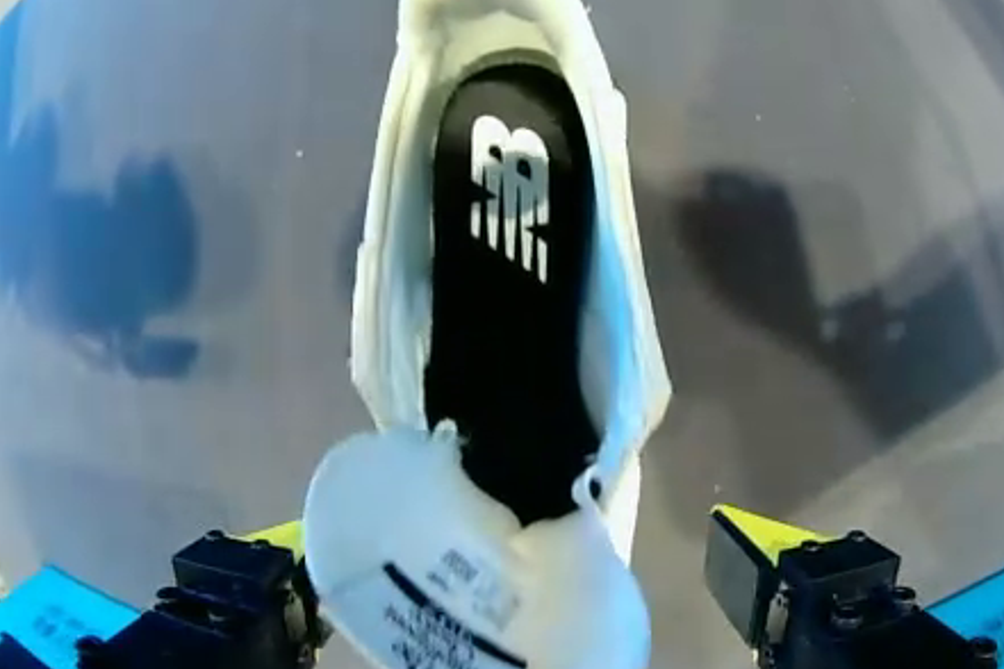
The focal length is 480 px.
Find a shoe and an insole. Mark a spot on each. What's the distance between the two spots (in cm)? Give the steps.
Shoe: at (504, 105), depth ~ 15.9 cm
Insole: at (513, 174), depth ~ 16.7 cm
Gap in the image plane ~ 2.4 cm
Depth gap = 16.7 - 15.9 = 0.8 cm
Straight-line distance = sqrt(gap in the image plane**2 + depth gap**2) = sqrt(2.4**2 + 0.8**2) = 2.5 cm
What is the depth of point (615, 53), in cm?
19.8
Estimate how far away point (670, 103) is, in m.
0.201
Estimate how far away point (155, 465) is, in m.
0.238
